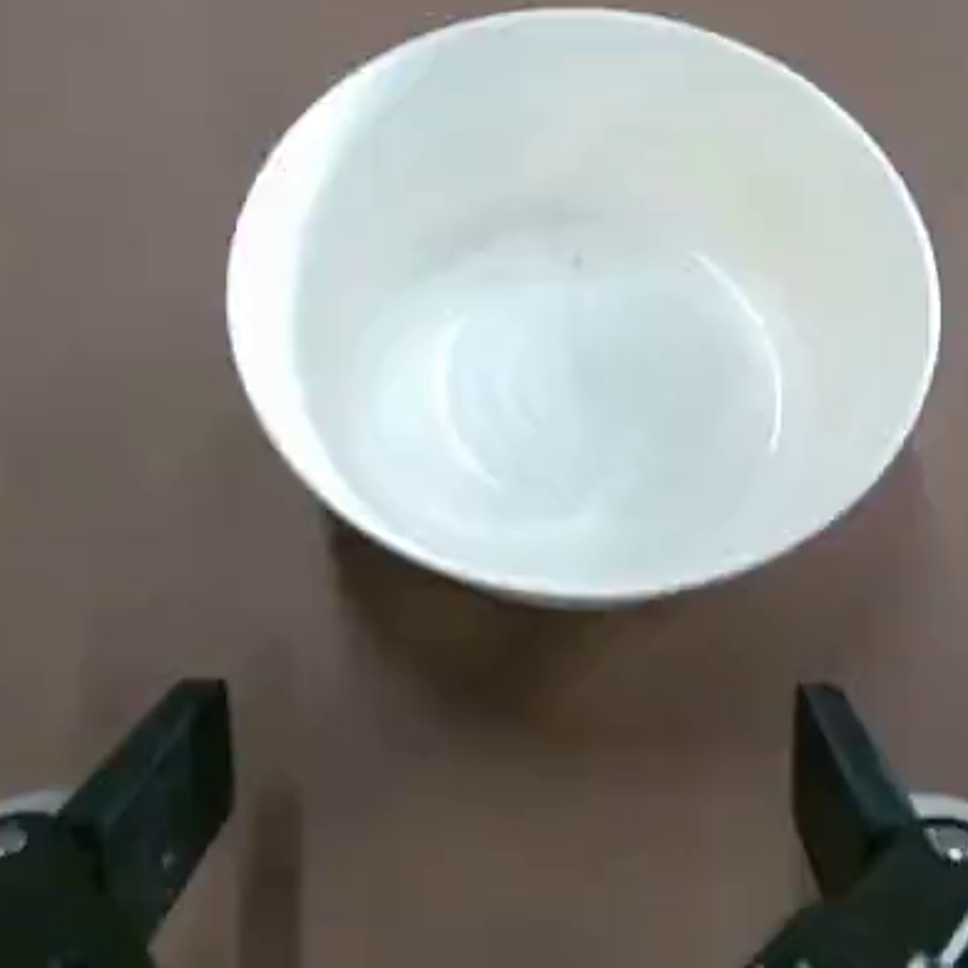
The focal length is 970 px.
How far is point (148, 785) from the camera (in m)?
0.113
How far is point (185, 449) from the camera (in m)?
0.192
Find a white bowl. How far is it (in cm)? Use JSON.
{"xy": [583, 302], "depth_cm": 19.8}
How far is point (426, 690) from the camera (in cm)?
17.3
